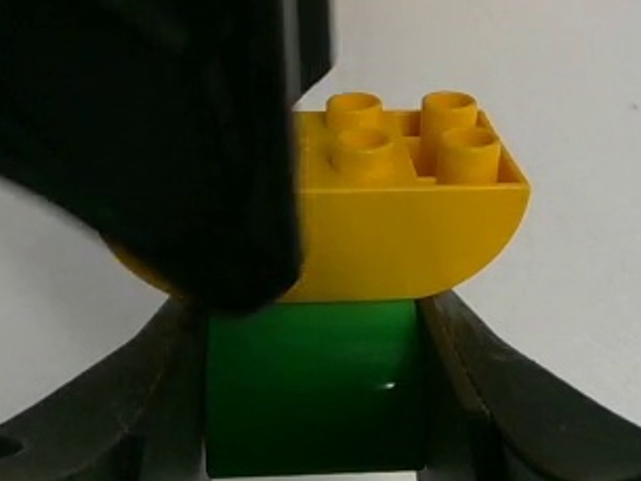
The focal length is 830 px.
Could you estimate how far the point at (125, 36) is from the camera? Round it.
3 inches
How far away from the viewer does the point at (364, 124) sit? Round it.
5 inches
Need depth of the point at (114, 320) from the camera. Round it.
12 inches
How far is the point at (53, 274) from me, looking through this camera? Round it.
12 inches
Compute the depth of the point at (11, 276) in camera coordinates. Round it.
12 inches
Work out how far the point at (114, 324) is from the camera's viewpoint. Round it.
12 inches
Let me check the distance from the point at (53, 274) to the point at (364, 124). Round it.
8 inches
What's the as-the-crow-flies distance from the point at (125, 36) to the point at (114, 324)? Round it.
9 inches
